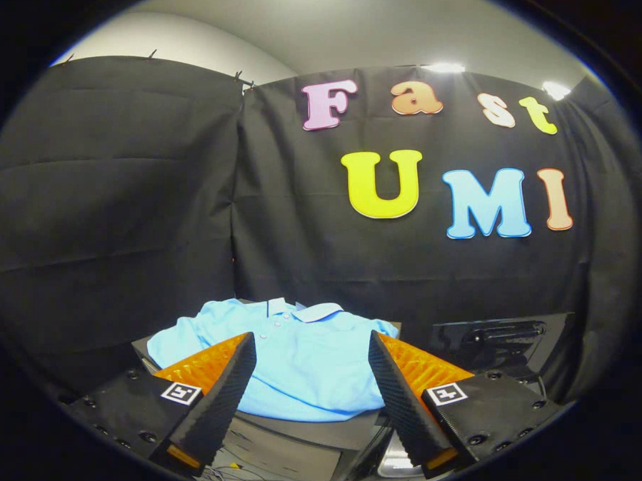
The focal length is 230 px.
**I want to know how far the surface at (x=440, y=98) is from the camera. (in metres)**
about 0.759 m

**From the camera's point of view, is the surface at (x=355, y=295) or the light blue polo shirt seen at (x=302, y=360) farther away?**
the surface at (x=355, y=295)

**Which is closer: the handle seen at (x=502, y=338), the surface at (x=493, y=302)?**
the handle seen at (x=502, y=338)

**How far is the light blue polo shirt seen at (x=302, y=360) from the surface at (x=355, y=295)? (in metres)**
about 0.684 m

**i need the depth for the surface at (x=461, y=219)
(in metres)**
about 0.774 m

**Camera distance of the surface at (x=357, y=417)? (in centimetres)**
about 17.2 cm

